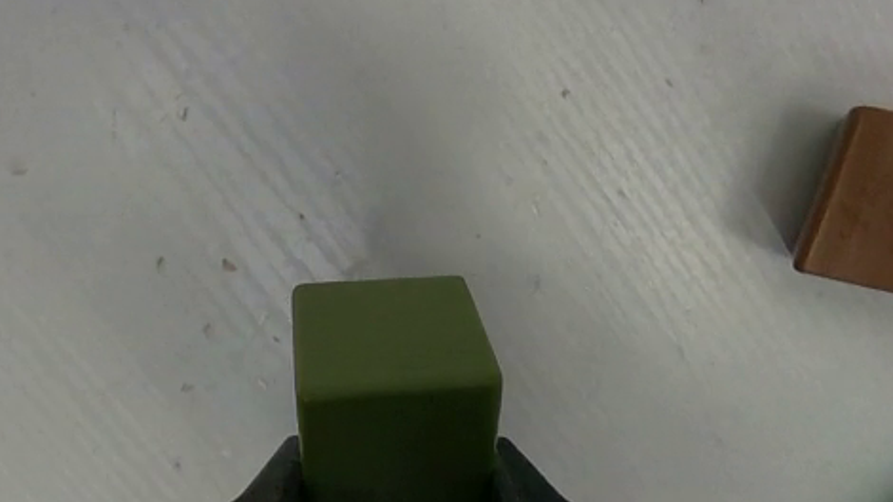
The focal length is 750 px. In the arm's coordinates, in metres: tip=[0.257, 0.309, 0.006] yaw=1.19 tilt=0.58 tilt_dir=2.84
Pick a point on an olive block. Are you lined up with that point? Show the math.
Olive block: at (398, 373)
Where the gripper would land: (403, 436)
Gap right in the image: about 0.001 m
Gap up in the image: about 0.026 m
Image right, in the arm's axes = (cos(yaw), sin(yaw)) = (cos(1.19), sin(1.19)) = (0.372, 0.928)
Image up, in the arm's axes = (-sin(yaw), cos(yaw)) = (-0.928, 0.372)
Move = gap right * image right + gap up * image up = 0.001 * (0.372, 0.928) + 0.026 * (-0.928, 0.372) = (-0.024, 0.011) m
Goal = tip + move = (0.257, 0.309) + (-0.024, 0.011) = (0.233, 0.320) m
Distance to move = sqrt((-0.024)^2 + 0.011^2) = 0.026 m
Lined up (within 0.02 m)? 0.026 >= 0.02, so no
